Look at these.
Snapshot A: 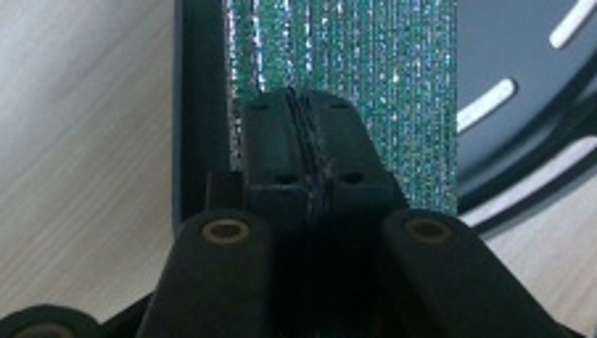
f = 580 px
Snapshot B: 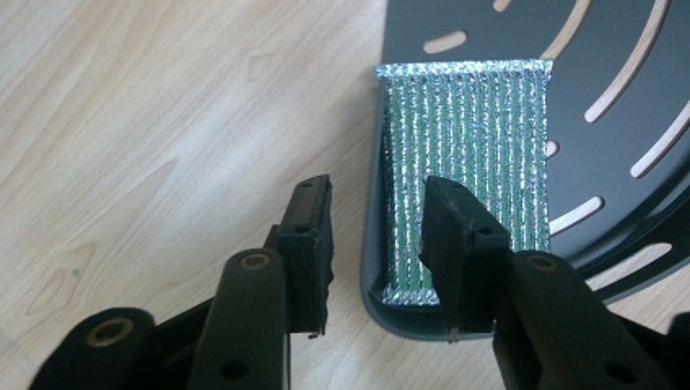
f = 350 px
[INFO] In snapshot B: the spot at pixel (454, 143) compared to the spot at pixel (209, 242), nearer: spot at pixel (454, 143)
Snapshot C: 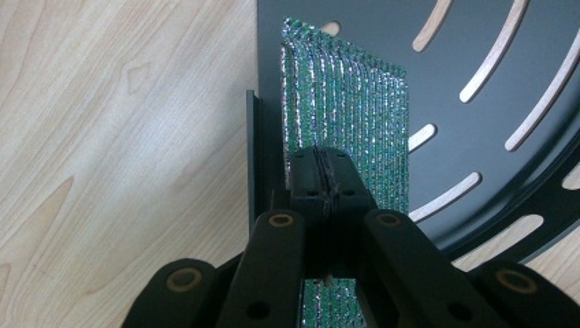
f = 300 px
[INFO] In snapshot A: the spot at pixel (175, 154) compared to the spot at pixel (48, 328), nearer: spot at pixel (48, 328)
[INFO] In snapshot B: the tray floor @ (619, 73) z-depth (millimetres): 195
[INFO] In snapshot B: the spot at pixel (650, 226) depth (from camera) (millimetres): 194
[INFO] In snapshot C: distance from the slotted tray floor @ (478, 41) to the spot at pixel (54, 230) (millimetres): 277
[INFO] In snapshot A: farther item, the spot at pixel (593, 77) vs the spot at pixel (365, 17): spot at pixel (593, 77)
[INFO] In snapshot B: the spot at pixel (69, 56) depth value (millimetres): 208
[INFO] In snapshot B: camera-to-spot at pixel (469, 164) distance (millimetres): 175
